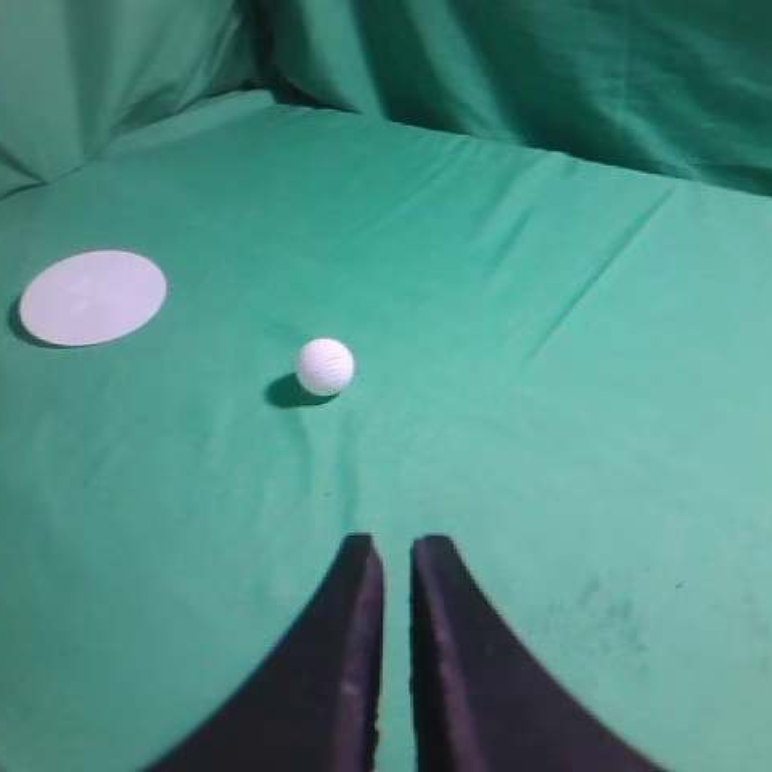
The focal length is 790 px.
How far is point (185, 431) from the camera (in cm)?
54.3
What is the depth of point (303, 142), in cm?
87.1
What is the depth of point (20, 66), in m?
0.767
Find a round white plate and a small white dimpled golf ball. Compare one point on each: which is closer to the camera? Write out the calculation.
Round white plate: pixel (90, 298), depth ≈ 67.3 cm
Small white dimpled golf ball: pixel (325, 365), depth ≈ 53.1 cm
Compare the depths: 53.1 < 67.3
Closer to the camera: small white dimpled golf ball
